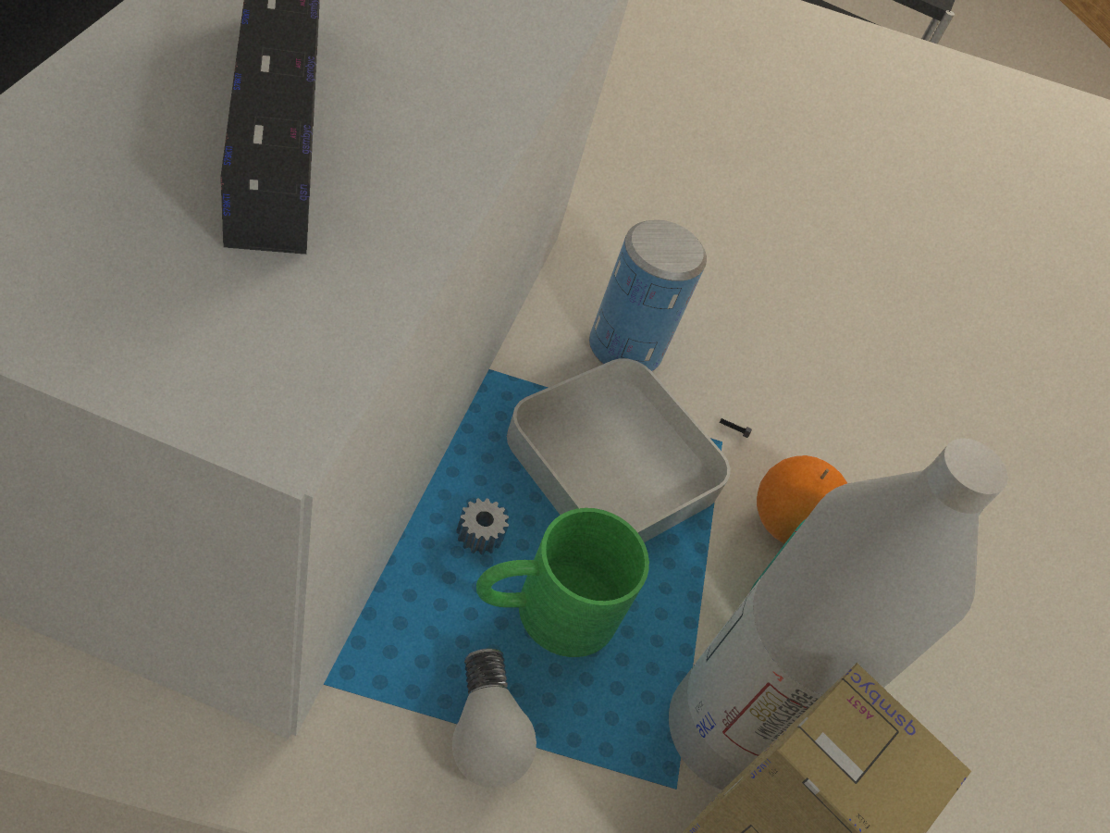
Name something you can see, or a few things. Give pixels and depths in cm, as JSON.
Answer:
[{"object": "box", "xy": [271, 128], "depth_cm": 48.8}, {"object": "gear", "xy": [482, 526], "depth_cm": 72.4}]

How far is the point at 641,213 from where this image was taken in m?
1.01

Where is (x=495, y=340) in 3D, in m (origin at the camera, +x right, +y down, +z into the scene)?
(-0.047, -0.060, 0.805)

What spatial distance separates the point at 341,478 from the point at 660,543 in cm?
36.3

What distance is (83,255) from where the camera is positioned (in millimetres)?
474

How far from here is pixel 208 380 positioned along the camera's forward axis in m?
0.45

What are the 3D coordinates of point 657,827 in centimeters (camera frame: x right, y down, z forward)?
(6.4, 25.7, 64.3)

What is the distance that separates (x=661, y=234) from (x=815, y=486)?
0.23 m

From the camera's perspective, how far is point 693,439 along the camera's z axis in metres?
0.82

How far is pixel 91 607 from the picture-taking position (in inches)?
22.66

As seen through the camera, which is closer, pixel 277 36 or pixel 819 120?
pixel 277 36

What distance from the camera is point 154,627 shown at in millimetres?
566

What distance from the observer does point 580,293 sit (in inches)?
36.21

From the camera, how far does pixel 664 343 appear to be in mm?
848

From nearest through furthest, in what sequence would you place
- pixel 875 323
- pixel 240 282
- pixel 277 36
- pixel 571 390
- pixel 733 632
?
1. pixel 240 282
2. pixel 277 36
3. pixel 733 632
4. pixel 571 390
5. pixel 875 323

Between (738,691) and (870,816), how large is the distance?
5.50 inches

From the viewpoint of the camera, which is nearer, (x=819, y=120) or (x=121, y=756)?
(x=121, y=756)

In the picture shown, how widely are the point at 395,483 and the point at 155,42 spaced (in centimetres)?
28.3
